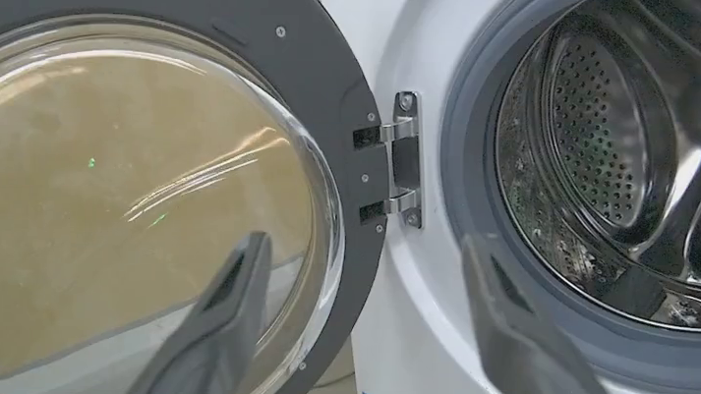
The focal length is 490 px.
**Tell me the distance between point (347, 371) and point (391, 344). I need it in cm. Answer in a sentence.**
The distance separating point (347, 371) and point (391, 344) is roughly 38.4 cm.

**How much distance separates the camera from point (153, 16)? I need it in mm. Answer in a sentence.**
Point (153, 16) sits 347 mm from the camera.

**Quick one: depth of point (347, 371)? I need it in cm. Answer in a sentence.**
Measured from the camera, point (347, 371) is 92.1 cm away.

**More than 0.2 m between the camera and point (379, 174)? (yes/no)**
Yes

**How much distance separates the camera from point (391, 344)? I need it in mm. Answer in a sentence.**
Along the camera's viewing axis, point (391, 344) is 577 mm out.

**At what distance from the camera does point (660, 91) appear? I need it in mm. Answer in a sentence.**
The depth of point (660, 91) is 646 mm.

